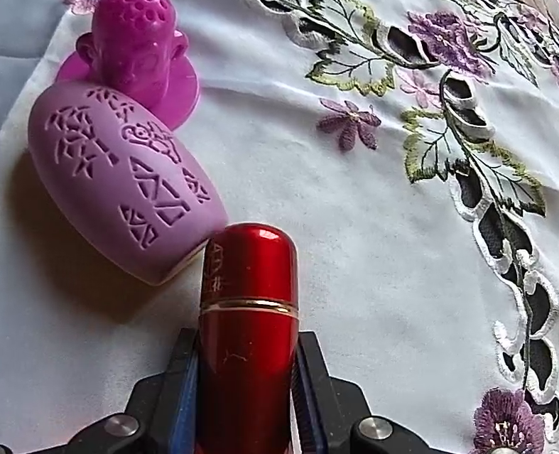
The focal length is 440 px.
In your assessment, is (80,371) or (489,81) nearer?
(80,371)

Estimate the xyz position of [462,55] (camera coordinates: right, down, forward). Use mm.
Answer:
(116, -107, 242)

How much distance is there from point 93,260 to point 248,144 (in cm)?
7.2

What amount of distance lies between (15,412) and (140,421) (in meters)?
0.050

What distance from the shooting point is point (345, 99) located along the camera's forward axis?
0.188m

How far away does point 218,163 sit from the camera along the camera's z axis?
15.3cm

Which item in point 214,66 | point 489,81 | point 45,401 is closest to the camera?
point 45,401

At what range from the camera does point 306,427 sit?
88 mm

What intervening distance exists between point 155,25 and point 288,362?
10.9 centimetres

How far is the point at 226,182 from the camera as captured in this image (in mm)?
151

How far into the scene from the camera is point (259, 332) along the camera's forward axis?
102 mm

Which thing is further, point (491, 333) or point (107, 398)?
point (491, 333)

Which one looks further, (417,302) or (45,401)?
(417,302)

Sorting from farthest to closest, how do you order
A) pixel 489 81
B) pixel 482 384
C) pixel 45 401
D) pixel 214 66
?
pixel 489 81
pixel 214 66
pixel 482 384
pixel 45 401

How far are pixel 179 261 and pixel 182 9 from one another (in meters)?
0.131

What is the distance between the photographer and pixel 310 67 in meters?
0.189

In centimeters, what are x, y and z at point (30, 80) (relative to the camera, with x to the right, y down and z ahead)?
(-9.4, -5.7, 14.1)

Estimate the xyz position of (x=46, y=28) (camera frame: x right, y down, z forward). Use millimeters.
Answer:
(-98, -86, 154)

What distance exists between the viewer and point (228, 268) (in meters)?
0.109

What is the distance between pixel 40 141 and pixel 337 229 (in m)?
0.104

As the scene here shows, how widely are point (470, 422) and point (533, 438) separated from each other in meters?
0.037

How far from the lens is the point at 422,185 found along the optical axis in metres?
0.181

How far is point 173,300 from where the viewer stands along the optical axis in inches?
4.96
